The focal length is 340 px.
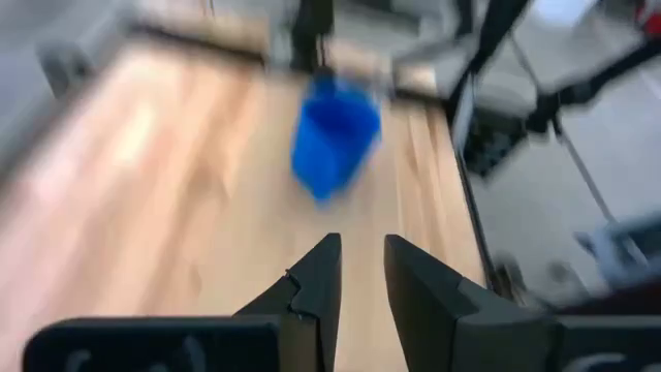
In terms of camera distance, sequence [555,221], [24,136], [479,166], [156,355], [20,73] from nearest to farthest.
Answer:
[156,355] < [24,136] < [479,166] < [20,73] < [555,221]

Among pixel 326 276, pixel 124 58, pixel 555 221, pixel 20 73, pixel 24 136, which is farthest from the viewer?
pixel 555 221

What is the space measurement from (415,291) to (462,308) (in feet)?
0.05

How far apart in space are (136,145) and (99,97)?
14.1 cm

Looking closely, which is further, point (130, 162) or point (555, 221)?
point (555, 221)

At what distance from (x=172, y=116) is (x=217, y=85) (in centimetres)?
13.5

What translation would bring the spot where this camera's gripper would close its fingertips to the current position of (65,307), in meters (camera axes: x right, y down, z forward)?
(-0.335, 0.124, 0.292)

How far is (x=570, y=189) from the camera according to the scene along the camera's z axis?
7.172 feet

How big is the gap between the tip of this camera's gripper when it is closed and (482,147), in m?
0.91

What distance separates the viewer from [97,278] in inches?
16.95

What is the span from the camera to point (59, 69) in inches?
25.36

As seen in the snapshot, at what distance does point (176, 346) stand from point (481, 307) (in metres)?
0.05

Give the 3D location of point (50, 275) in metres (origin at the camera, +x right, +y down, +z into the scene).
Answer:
(-0.358, 0.108, 0.418)

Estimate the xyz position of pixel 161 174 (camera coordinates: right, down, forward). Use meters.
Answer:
(-0.286, -0.026, 0.555)

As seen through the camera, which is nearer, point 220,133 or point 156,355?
point 156,355

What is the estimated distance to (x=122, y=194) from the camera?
51.2 cm

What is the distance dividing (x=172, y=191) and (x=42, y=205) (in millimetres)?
170

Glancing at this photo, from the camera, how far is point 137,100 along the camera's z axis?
63.8 cm

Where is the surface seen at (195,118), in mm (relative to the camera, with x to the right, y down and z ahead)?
(-269, -139, 651)

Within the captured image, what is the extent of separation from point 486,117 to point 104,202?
2.776 feet

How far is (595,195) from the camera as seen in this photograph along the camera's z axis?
221.6 cm

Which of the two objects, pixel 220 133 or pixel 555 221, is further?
pixel 555 221

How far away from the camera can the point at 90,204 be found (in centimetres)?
49.0

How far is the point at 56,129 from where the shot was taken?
55.5 centimetres

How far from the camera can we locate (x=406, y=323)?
0.09 m

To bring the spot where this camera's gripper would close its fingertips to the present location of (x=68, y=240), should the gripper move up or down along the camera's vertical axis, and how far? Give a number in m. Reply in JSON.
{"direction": "down", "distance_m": 0.050}

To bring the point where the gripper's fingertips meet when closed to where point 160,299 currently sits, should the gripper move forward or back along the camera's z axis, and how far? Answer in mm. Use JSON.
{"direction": "forward", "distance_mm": 326}
